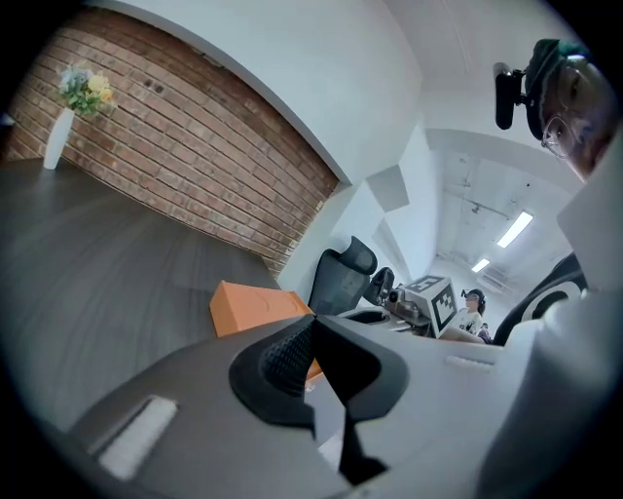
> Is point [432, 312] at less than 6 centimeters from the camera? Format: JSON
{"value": false}
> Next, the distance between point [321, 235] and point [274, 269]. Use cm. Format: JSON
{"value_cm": 38.8}
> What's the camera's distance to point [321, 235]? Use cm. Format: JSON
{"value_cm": 87.4}
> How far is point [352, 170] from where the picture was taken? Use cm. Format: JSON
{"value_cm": 78.8}
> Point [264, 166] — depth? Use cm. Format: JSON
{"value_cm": 64.9}
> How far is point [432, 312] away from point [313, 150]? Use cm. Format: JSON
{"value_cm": 89.3}
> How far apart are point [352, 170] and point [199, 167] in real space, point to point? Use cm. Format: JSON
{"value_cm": 78.9}
